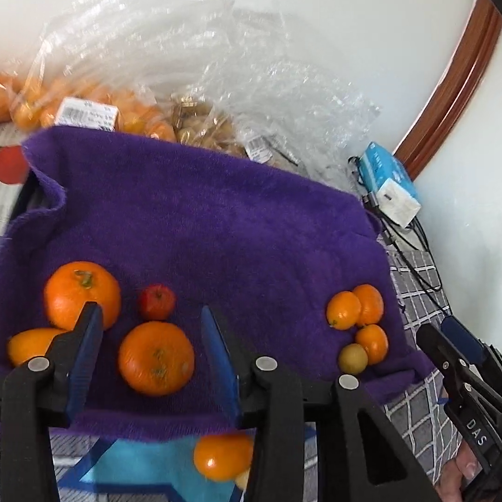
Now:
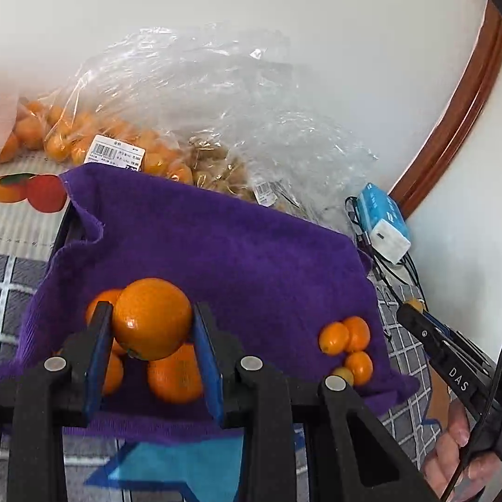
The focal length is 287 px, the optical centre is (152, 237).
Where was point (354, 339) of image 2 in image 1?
[366, 311]
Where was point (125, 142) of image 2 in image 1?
[96, 102]
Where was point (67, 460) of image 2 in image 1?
hidden
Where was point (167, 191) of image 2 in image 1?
[144, 150]
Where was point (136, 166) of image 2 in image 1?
[109, 127]
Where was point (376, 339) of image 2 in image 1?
[390, 311]
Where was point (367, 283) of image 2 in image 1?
[377, 247]
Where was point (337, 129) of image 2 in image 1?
[334, 80]
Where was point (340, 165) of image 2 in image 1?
[340, 120]
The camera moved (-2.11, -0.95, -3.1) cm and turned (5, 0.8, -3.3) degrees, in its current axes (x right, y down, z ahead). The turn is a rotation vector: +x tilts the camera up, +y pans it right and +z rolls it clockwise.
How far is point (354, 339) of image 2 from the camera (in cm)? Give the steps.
Match in image 1: (366, 311)
Lens distortion: too large to triangulate
Depth ≈ 21.6 cm
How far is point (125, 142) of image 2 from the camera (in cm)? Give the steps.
Match in image 1: (96, 102)
Lens distortion: too large to triangulate
Depth ≈ 28.8 cm
